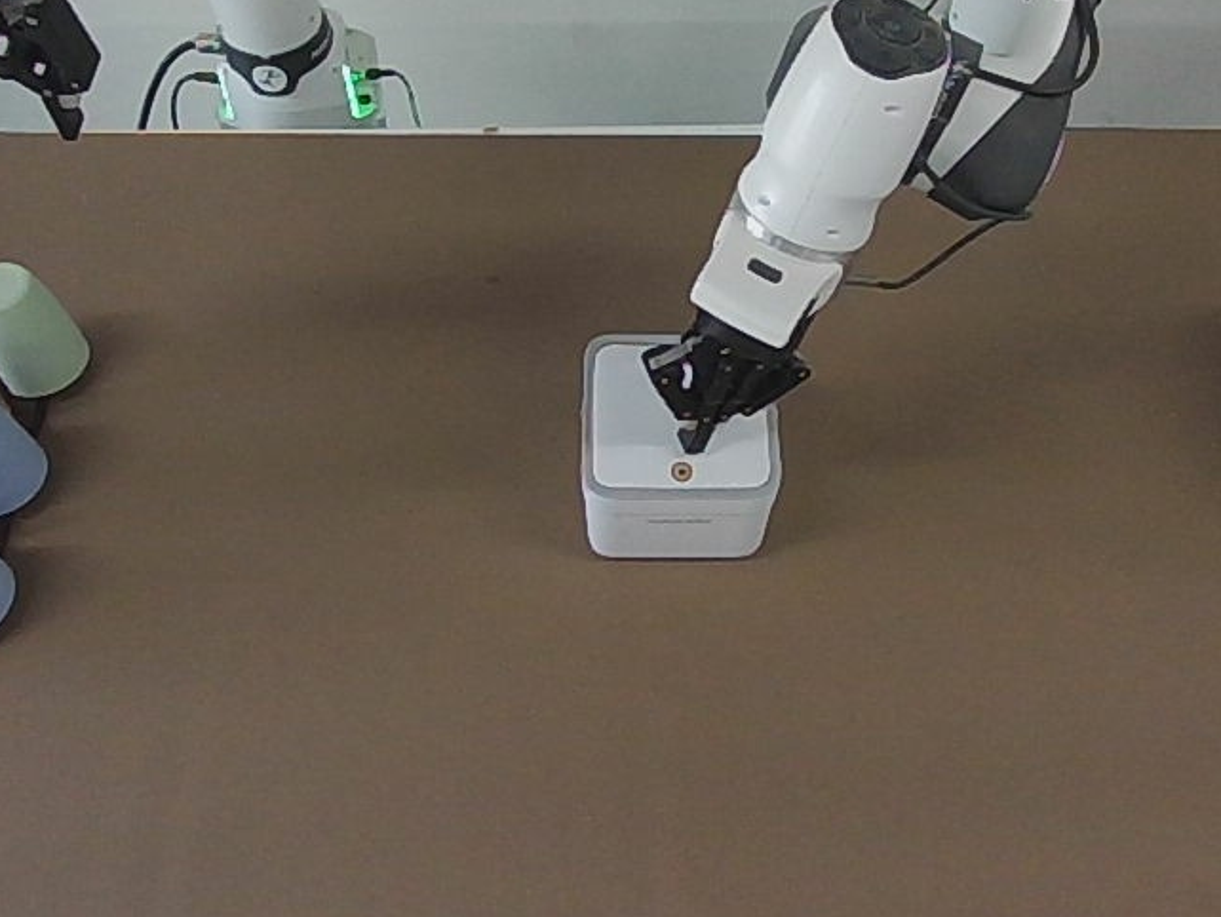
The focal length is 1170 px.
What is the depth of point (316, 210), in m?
1.168
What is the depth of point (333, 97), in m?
1.344
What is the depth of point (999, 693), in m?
0.895
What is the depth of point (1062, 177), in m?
1.208
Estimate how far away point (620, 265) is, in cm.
113.7
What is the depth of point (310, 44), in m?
1.281
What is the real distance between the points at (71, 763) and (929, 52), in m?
0.764
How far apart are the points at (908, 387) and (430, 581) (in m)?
0.455
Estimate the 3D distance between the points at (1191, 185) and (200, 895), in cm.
110.4
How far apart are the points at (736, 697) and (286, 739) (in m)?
0.336
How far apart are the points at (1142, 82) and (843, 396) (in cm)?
132.5
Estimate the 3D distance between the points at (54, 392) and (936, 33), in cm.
79.9
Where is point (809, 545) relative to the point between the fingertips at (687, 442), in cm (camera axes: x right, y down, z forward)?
10.3, 9.1, 8.5
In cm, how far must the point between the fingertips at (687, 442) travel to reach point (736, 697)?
19.8
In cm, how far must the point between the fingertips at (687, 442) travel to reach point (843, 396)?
22.8
